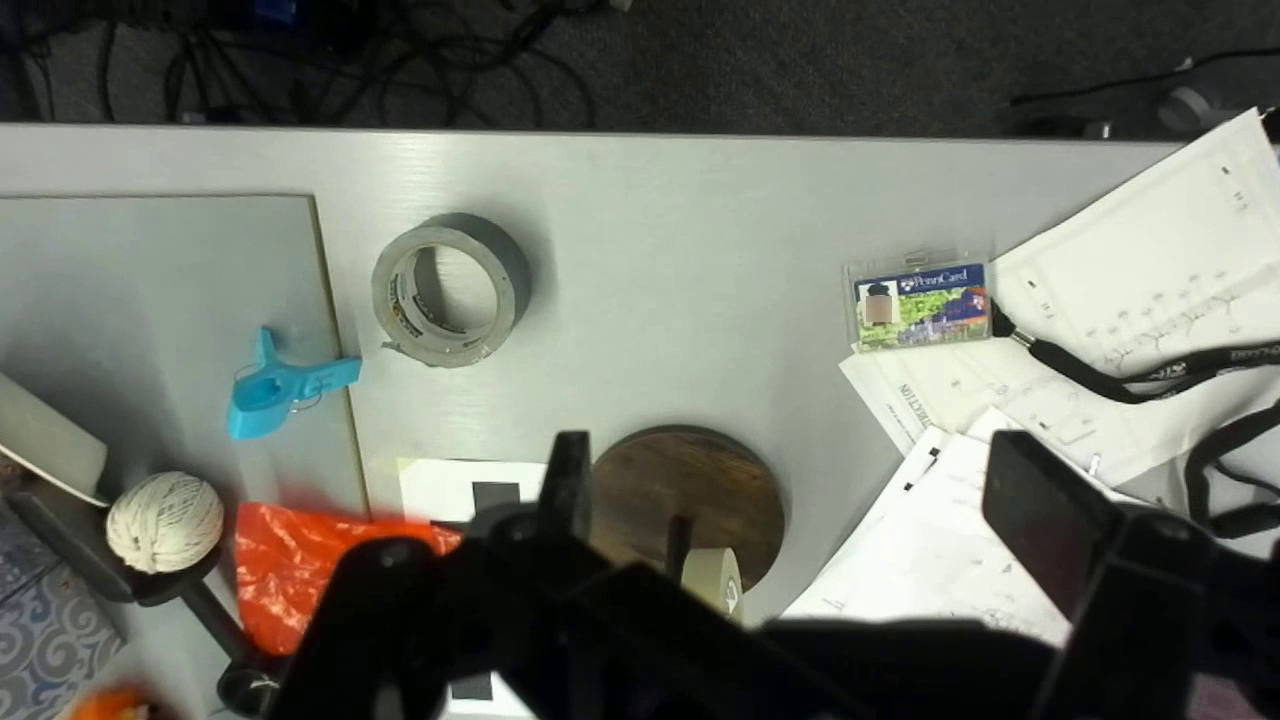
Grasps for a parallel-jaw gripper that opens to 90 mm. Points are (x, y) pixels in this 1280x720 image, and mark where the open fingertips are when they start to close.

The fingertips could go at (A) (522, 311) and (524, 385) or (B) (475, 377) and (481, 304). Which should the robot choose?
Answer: B

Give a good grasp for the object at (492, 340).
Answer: [[403, 218], [435, 259]]

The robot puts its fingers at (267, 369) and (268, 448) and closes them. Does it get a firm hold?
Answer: Yes

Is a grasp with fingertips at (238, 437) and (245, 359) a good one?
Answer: Yes

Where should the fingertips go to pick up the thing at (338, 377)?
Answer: [[221, 392], [296, 422]]

